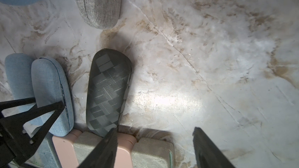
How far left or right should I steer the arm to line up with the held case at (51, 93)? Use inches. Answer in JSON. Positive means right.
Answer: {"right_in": -7.5}
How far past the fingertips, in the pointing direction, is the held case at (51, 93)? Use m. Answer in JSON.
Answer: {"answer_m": 0.108}
